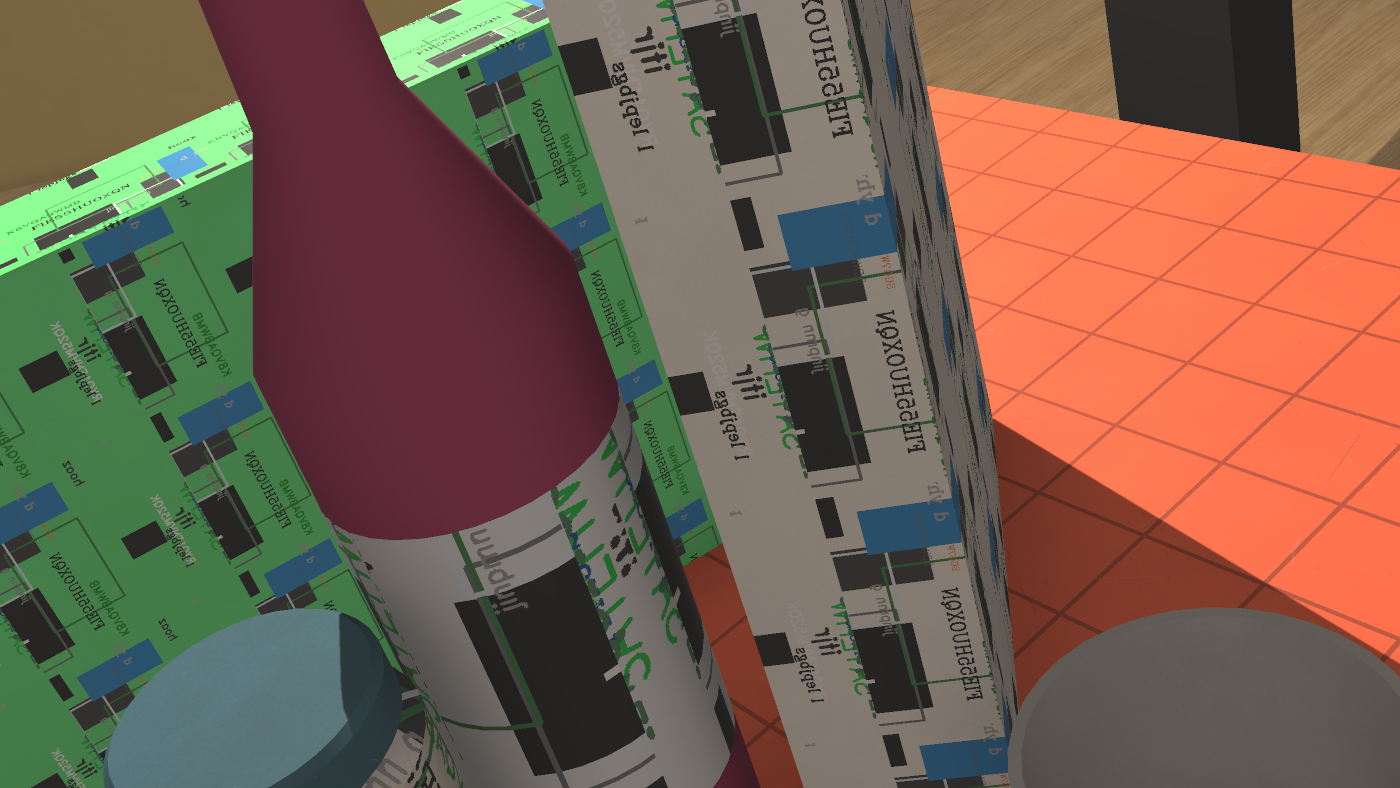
The depth of the spot at (650, 668) is 378 mm.
The camera is separated from the spot at (105, 553) by 439 mm.
The distance of the spot at (1018, 475) from the spot at (659, 637) is about 206 mm.
The range from the camera to the spot at (964, 339) is 484 mm.
The distance from the camera to the spot at (1132, 227) is 658 mm.
Relative to the camera, the spot at (560, 635) sits at a depth of 359 mm.
Between the spot at (659, 637) and the spot at (1018, 475), the object deeper in the scene is the spot at (1018, 475).
